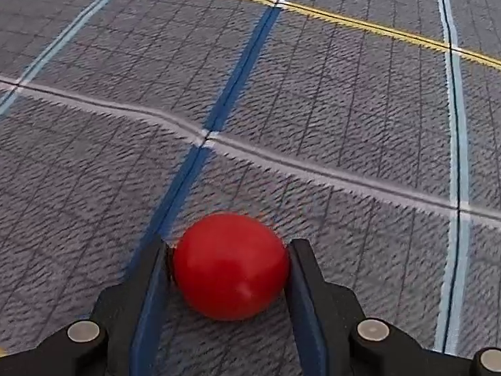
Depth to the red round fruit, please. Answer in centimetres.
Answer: about 10.0 cm
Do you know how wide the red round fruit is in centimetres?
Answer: about 2.9 cm
